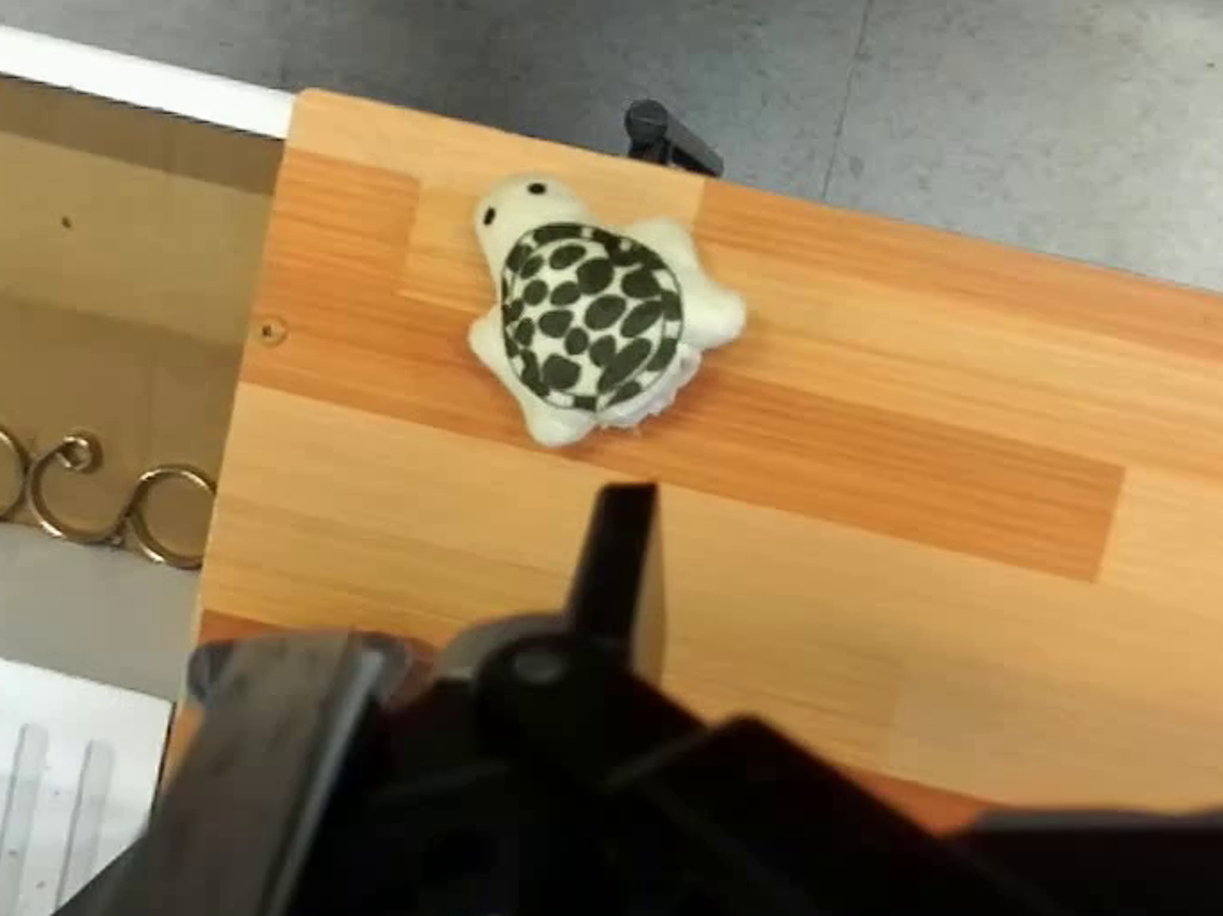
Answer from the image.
Input: Does the teddy at pixel [592, 316] measure less than 20 centimetres from side to side? True or false?
Output: true
Input: Tell me the distance from the camera to the teddy at pixel [592, 316]. Answer in centimeters. A rough figure will do.
Output: 32 centimetres
